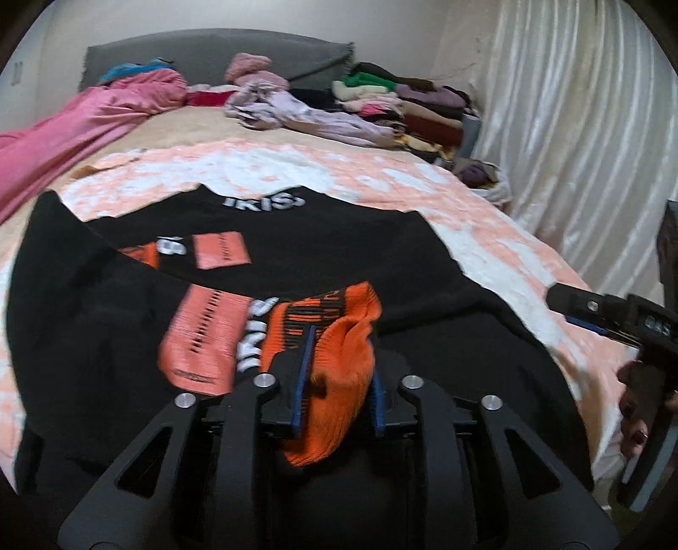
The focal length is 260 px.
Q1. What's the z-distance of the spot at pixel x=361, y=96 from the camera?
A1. 56.1 in

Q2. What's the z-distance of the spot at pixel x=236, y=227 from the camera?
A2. 9.0 in

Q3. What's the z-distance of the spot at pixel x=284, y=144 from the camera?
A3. 21.9 in

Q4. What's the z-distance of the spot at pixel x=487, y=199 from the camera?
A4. 52.6 in

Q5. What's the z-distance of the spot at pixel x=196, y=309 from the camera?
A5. 5.3 in

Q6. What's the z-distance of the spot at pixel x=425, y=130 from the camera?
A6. 61.4 in

